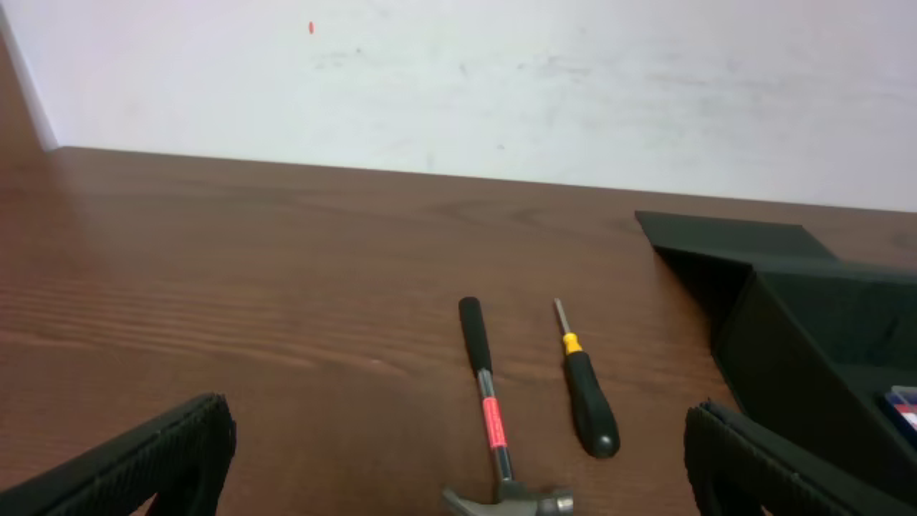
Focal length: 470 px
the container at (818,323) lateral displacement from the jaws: Right: 10.0 inches
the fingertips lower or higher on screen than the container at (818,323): Lower
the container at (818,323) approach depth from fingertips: 8.0 inches
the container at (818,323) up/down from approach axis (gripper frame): Down: 4.5 inches
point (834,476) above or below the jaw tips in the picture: Below
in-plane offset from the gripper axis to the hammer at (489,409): Right: 0.7 inches, then down: 5.3 inches
